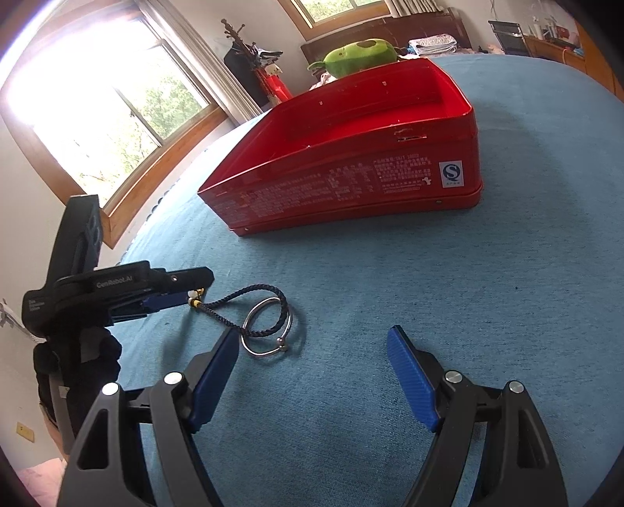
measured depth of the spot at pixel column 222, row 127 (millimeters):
1679
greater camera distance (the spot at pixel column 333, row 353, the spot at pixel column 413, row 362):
spot at pixel column 333, row 353
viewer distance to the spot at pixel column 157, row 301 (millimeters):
203
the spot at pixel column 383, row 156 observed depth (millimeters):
128
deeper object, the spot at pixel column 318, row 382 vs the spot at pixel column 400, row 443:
spot at pixel column 318, row 382
